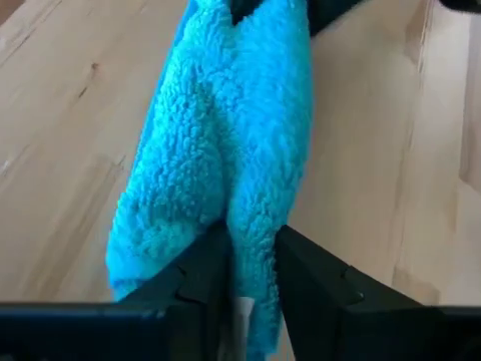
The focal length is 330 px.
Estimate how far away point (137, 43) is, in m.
0.119
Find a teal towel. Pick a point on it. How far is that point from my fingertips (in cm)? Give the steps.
Where the fingertips would meet: at (255, 240), depth ~ 11.0 cm
Teal towel: at (218, 164), depth ~ 9.9 cm
Forward = object depth - fingertip depth = 9.9 - 11.0 = -1.1 cm
Right of the fingertips ~ -1.2 cm
Down from the fingertips ~ -2.5 cm
Distance = sqrt(forward**2 + right**2 + down**2) = sqrt((-1.1)**2 + (-1.2)**2 + (-2.5)**2) = 3.0 cm
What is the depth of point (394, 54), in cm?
18.3
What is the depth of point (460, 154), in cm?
18.5
